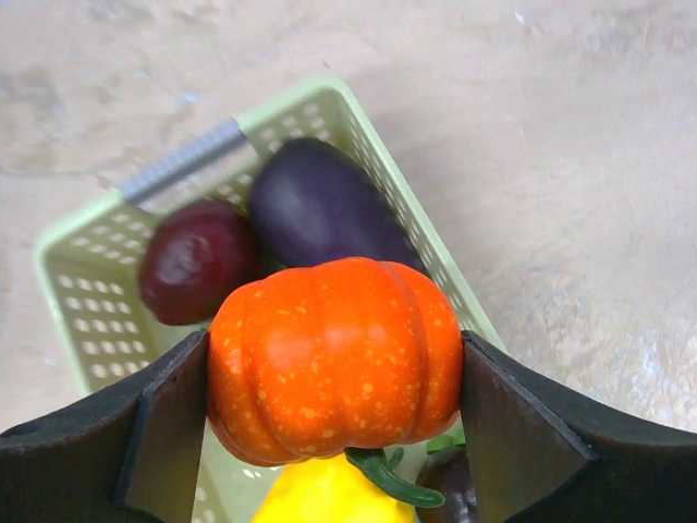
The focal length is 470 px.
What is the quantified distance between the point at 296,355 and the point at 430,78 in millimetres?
291

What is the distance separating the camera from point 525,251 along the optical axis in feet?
1.041

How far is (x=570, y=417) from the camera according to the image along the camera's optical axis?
83mm

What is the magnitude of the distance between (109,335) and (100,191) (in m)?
0.133

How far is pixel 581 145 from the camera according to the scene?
325 mm

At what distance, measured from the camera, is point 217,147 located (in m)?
0.273

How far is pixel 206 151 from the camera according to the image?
272 mm

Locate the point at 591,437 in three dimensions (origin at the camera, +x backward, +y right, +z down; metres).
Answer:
(-0.071, 0.037, 0.026)

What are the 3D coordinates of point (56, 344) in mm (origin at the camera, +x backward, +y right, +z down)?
(-348, -220, 63)

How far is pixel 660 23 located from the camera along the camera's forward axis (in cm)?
33.4

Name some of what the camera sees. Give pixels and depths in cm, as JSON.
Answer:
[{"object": "orange pumpkin", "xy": [334, 354], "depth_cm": 11.4}]

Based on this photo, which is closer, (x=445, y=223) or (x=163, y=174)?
(x=163, y=174)

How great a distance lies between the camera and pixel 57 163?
0.377 meters

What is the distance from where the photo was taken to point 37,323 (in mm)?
353

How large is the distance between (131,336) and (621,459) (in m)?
0.311

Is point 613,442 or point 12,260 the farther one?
point 12,260

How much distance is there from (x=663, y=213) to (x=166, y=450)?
0.330 metres

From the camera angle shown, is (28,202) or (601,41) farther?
(28,202)
